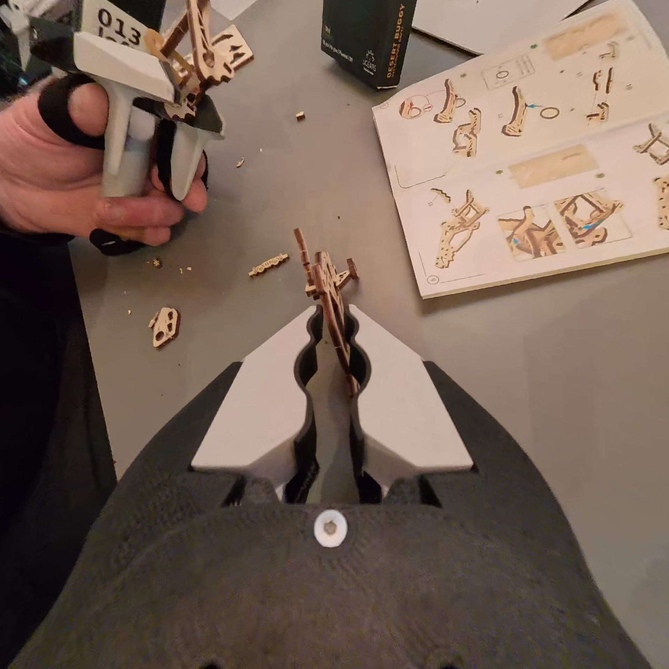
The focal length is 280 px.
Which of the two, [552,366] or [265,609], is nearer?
[265,609]

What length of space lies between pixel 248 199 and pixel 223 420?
0.733 feet

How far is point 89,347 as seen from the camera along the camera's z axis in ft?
0.77

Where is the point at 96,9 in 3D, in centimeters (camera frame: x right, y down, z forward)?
(-15.6, -21.3, 18.4)

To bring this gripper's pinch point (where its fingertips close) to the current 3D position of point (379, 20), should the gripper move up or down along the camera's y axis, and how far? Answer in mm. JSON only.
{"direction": "up", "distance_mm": 209}

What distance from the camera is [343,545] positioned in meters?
0.05

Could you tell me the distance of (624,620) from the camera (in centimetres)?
10.5

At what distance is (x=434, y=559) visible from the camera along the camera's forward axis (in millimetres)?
46

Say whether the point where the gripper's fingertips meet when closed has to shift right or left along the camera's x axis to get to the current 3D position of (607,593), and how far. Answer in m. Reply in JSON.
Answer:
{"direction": "right", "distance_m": 0.105}

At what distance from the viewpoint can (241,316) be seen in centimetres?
20.3

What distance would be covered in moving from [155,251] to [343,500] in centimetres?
25.6

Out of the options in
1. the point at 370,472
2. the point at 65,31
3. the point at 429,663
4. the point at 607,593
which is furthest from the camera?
the point at 65,31

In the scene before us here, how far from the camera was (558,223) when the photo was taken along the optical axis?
15.4cm

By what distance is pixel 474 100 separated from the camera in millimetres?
191

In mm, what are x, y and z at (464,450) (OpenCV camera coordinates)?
(31, 28, 67)

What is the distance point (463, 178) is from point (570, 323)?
11.0cm

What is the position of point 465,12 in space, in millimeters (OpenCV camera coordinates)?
(110, -270, 236)

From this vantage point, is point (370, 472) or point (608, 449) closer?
point (370, 472)

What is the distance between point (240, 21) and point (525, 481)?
0.55 m

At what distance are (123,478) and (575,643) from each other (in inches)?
3.23

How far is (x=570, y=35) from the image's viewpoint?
181mm

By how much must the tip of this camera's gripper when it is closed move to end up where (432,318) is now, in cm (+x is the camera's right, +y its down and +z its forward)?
(5.7, 0.6, 1.1)

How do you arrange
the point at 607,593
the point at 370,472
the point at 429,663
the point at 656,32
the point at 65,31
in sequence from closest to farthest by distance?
the point at 429,663
the point at 370,472
the point at 607,593
the point at 65,31
the point at 656,32

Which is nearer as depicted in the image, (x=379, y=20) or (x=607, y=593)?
(x=607, y=593)

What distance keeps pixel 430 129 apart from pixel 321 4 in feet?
0.88

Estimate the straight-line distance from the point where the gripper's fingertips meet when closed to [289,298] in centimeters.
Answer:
5.5

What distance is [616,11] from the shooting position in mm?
175
